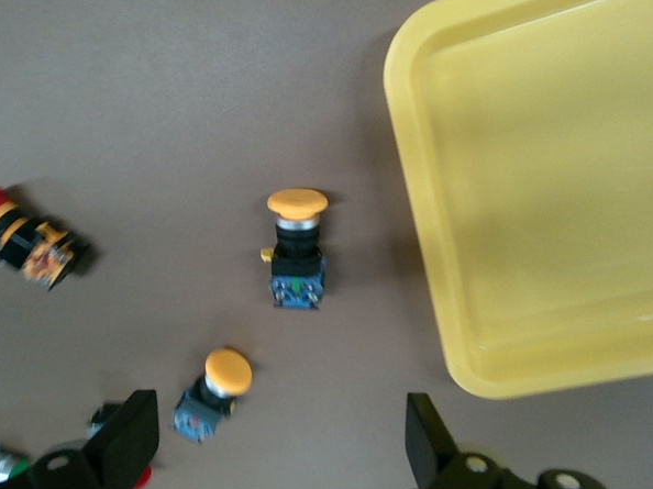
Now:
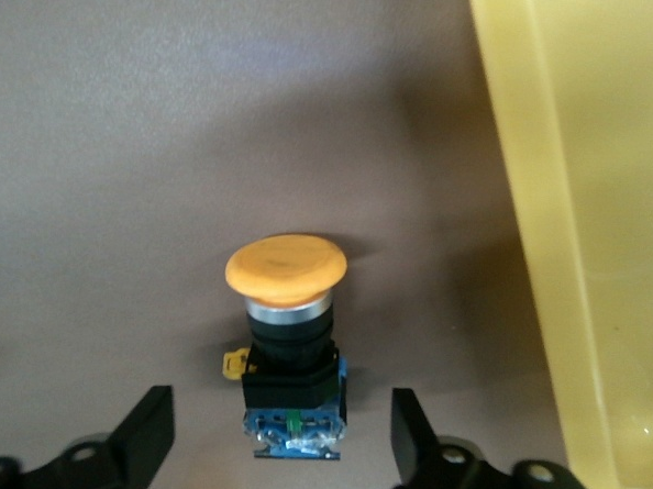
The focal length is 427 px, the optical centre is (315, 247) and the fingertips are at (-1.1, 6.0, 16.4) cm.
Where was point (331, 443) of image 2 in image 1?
[315, 300]
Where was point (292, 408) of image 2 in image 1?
[295, 277]
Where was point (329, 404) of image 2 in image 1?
[314, 277]
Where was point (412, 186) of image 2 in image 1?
[365, 167]
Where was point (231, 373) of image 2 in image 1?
[265, 256]
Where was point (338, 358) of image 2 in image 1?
[320, 256]
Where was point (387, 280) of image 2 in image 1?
[350, 217]
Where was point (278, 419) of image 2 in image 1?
[288, 284]
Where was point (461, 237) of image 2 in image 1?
[389, 196]
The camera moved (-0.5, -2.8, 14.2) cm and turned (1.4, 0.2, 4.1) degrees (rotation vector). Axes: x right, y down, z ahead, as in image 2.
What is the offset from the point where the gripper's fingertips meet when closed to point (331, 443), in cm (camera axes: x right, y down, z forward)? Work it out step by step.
Match in image 1: (315, 300)
Lens distortion: small
Without the rotation = (315, 300) rotated by (-1.4, -0.2, -4.1) degrees = (318, 311)
Parallax in y = 311 - 443 = -132 px
Pixels from centre = 311 - 247 = 64 px
Depth = (focal length * move down - pixels from centre * move ahead) / parallax = (427 * (-2.8) - 64 * 14.2) / (-132) = (-1195.6 - 908.8) / (-132) = -2104.4 / (-132) = 15.9 cm
Right of the camera = (x - centre x) * depth / focal length = (331 - 315) * 15.9 / 427 = 0.6 cm
Down from the camera = (y - centre y) * depth / focal length = (443 - 247) * 15.9 / 427 = 7.3 cm
From the fingertips = (right, down, depth) - fingertips = (0.6, 7.3, 15.9) - (-1.1, 6.0, 16.4) = (1.7, 1.3, -0.5) cm
If I closed now, would that point be between the fingertips? maybe
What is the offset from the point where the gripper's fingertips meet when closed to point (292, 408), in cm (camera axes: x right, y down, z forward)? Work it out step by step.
Match in image 1: (295, 277)
Lens distortion: small
Without the rotation = (295, 277) rotated by (-1.4, -0.2, -4.1) degrees = (296, 289)
Parallax in y = 289 - 408 = -119 px
Pixels from centre = 289 - 247 = 42 px
Depth = (focal length * move down - pixels from centre * move ahead) / parallax = (427 * (-2.8) - 42 * 14.2) / (-119) = (-1195.6 - 596.4) / (-119) = -1792 / (-119) = 15.1 cm
Right of the camera = (x - centre x) * depth / focal length = (292 - 315) * 15.1 / 427 = -0.8 cm
Down from the camera = (y - centre y) * depth / focal length = (408 - 247) * 15.1 / 427 = 5.7 cm
From the fingertips = (right, down, depth) - fingertips = (-0.8, 5.7, 15.1) - (-1.1, 6.0, 16.4) = (0.3, -0.3, -1.3) cm
If I closed now, would that point be between the fingertips? yes
